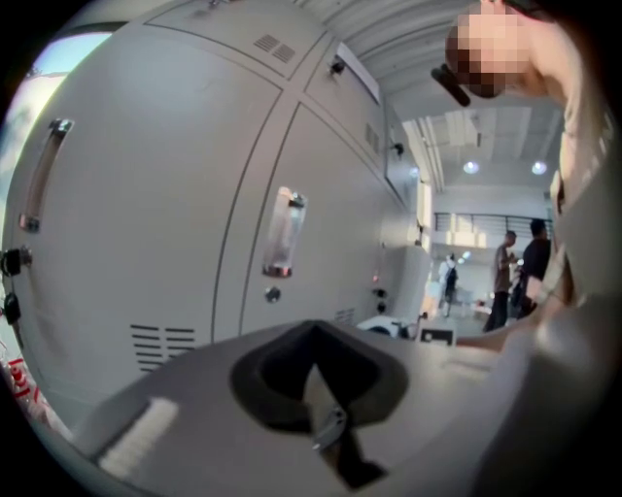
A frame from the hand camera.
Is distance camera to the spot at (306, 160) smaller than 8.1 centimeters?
No
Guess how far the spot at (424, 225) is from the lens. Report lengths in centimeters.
That's 426.5 centimeters.
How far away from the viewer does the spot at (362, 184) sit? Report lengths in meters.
The spot at (362, 184) sits about 0.282 meters away.
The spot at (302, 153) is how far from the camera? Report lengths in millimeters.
Its depth is about 182 millimeters.
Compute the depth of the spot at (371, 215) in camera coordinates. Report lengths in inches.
I'd say 12.5 inches.
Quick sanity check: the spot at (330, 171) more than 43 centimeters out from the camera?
No
